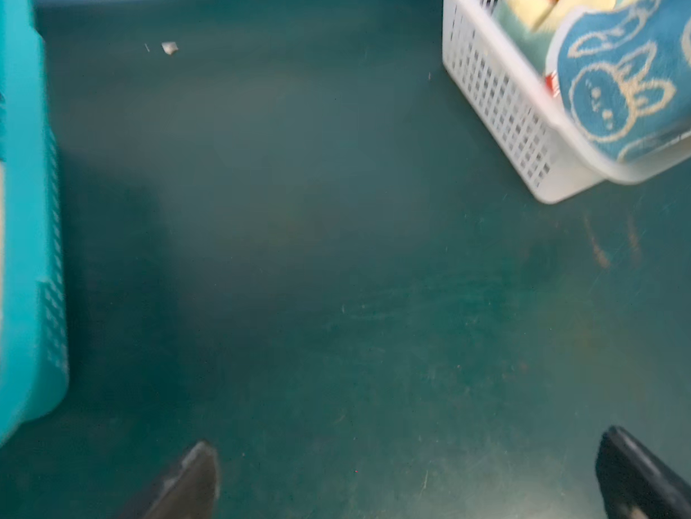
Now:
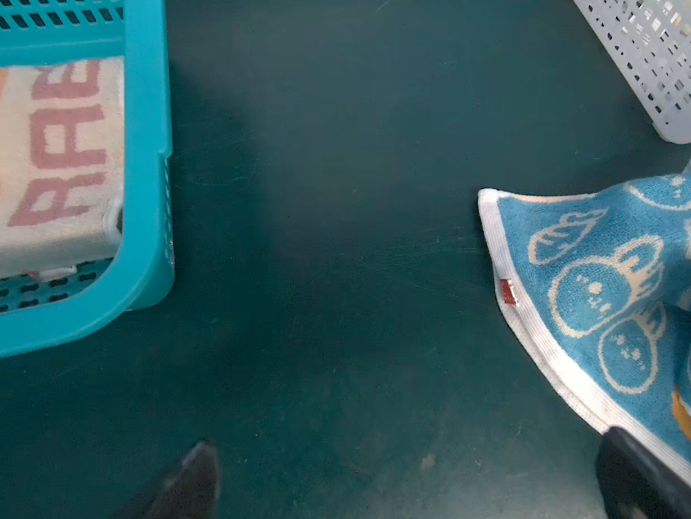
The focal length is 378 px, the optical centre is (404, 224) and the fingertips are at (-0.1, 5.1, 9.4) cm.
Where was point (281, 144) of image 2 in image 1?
[185, 229]
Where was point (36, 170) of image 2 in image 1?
out of view
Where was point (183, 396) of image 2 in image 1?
[81, 507]
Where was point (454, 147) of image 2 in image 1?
[356, 221]
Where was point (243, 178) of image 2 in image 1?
[145, 268]
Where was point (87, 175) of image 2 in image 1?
out of view
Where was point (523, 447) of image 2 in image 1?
[429, 499]
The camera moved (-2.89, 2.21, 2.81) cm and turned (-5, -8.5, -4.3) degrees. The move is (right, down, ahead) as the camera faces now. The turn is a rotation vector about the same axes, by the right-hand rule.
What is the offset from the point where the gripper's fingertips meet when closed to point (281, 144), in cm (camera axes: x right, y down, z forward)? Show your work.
In image 1: (185, 229)
Lens distortion: small, but non-square pixels can throw off triangulation
Depth by eye ≈ 26.7 cm
Right of the camera ≈ -8.7 cm
Down from the camera ≈ -5.3 cm
Offset = (right, down, depth) - fingertips = (-8.7, -5.3, 26.7) - (-0.1, 5.1, 9.4) = (-8.6, -10.4, 17.3) cm
Is that point where the fingertips would close? no
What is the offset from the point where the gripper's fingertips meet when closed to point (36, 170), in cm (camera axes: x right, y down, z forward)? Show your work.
In image 1: out of view, so can't triangulate
Depth by eye ≈ 22.5 cm
Right of the camera = (x - centre x) · depth / focal length = (36 - 404) · 22.5 / 378 = -21.9 cm
Down from the camera = (y - centre y) · depth / focal length = (170 - 224) · 22.5 / 378 = -3.2 cm
Offset = (right, down, depth) - fingertips = (-21.9, -3.2, 22.5) - (-0.1, 5.1, 9.4) = (-21.8, -8.3, 13.1) cm
Is that point where the fingertips would close? no
